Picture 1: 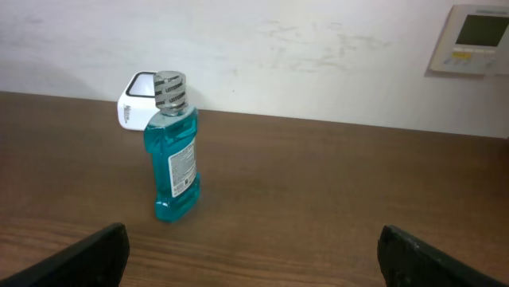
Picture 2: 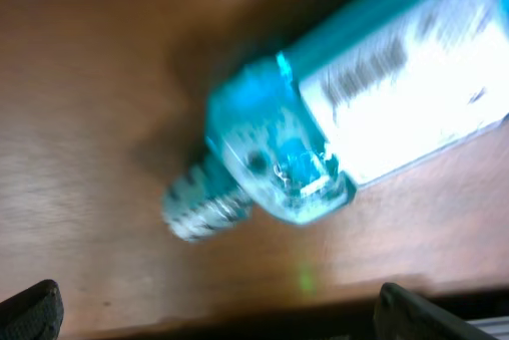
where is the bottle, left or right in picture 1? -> Left.
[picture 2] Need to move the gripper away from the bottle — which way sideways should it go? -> Left.
